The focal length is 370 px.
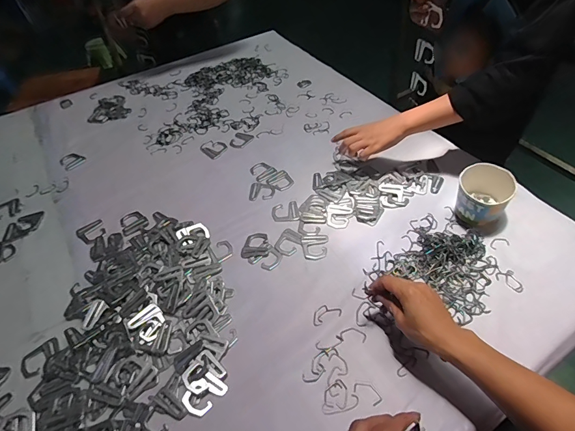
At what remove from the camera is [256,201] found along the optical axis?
0.74m

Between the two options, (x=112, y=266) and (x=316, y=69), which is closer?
(x=112, y=266)

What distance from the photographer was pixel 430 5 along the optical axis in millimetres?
715

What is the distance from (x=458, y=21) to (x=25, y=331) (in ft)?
3.33

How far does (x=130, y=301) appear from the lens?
1.969ft

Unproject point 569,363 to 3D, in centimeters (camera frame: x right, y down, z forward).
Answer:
(108.0, 56.8, 130.8)

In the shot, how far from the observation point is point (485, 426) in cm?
43.6

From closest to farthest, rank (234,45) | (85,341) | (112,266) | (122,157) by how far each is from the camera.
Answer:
(85,341) → (112,266) → (122,157) → (234,45)

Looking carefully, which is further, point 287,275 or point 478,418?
point 287,275

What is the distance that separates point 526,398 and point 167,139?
868mm

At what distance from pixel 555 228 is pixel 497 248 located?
0.14 meters

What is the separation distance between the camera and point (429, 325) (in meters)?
0.42

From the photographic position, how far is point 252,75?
3.614 feet

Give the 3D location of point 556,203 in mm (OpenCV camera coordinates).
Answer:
(1195, -53, 1523)

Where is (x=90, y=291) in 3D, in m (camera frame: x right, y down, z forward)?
(-0.319, 0.124, 0.629)

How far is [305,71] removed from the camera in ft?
3.57

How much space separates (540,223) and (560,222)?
3.5cm

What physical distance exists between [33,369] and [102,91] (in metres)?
0.83

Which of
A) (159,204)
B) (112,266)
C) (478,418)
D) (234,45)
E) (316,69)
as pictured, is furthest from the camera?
(234,45)

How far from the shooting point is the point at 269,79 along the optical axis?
107.9cm

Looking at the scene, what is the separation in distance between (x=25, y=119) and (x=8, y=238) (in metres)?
0.46

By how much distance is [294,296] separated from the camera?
1.923ft
